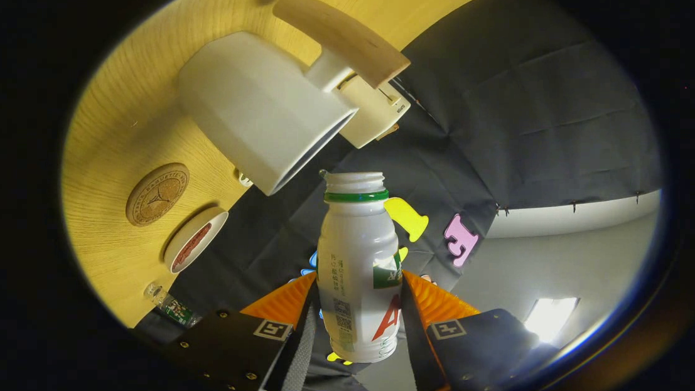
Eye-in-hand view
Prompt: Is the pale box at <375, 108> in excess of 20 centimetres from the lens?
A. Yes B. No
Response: A. Yes

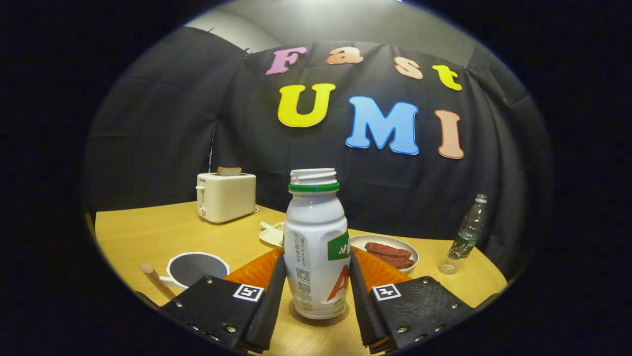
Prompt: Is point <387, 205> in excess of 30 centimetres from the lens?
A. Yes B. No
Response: A. Yes

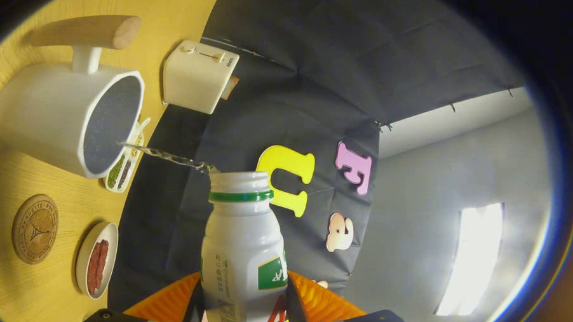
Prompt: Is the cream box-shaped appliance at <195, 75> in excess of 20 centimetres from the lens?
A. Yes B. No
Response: A. Yes

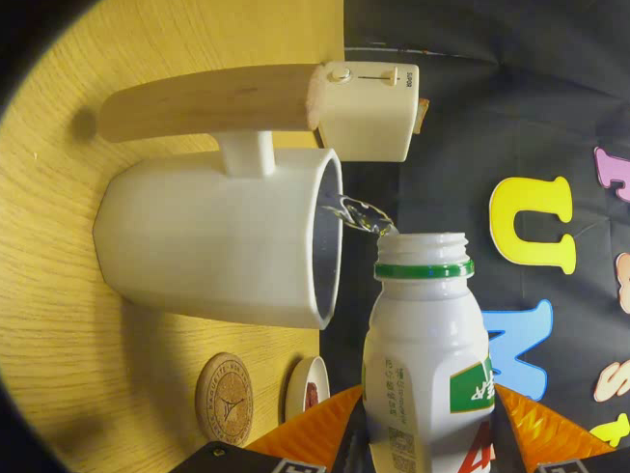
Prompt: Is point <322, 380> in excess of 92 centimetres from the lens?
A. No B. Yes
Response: A. No

